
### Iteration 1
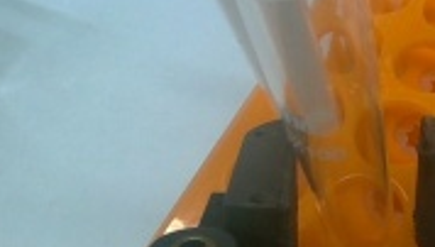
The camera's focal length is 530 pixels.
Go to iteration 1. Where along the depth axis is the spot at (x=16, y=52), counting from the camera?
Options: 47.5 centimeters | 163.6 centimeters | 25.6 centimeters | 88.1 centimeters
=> 25.6 centimeters

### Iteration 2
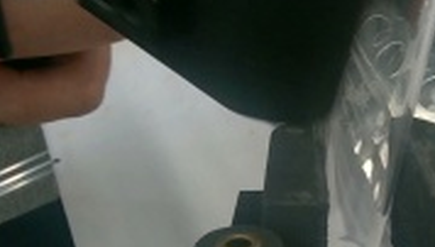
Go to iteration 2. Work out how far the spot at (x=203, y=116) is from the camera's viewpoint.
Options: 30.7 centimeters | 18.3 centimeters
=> 30.7 centimeters

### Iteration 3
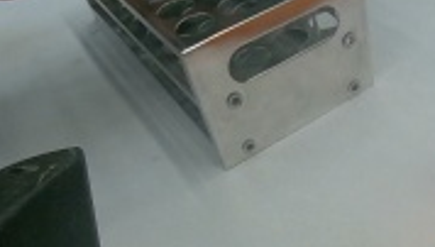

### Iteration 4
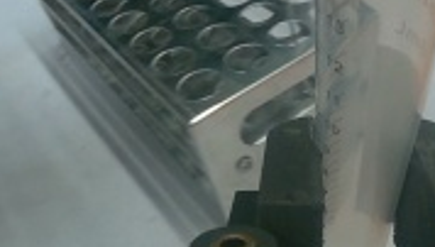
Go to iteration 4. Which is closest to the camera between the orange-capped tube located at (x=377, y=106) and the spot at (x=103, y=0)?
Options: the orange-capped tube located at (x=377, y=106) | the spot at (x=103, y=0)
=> the orange-capped tube located at (x=377, y=106)
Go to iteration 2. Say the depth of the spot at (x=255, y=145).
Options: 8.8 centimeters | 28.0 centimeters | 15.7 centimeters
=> 28.0 centimeters
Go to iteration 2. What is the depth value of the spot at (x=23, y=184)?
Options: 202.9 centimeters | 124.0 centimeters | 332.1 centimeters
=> 124.0 centimeters
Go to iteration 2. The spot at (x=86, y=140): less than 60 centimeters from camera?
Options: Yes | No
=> Yes
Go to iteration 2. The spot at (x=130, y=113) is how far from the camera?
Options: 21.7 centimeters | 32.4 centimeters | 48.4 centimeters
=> 32.4 centimeters
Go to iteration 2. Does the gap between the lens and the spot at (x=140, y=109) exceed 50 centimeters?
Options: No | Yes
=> No
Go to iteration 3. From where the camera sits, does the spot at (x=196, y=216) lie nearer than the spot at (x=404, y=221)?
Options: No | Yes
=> No
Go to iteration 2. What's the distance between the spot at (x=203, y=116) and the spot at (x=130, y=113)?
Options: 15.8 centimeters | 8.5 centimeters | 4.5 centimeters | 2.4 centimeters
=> 4.5 centimeters
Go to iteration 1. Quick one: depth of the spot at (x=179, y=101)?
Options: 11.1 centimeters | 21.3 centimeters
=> 21.3 centimeters
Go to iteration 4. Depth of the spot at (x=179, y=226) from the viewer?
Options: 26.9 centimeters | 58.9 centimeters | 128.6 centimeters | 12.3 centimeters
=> 26.9 centimeters
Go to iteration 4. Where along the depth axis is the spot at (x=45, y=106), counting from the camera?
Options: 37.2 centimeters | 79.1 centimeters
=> 37.2 centimeters
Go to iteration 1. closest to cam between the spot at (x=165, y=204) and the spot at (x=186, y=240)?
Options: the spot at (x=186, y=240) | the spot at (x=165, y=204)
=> the spot at (x=186, y=240)
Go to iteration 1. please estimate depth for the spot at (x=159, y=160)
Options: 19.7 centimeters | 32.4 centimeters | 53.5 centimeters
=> 19.7 centimeters
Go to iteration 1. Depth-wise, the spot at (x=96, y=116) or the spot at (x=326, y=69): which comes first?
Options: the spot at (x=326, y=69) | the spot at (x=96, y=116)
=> the spot at (x=326, y=69)
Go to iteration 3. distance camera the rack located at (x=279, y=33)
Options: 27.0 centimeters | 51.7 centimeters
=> 27.0 centimeters
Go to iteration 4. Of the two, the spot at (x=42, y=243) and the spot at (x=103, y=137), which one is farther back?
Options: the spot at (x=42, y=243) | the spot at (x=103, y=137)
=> the spot at (x=103, y=137)
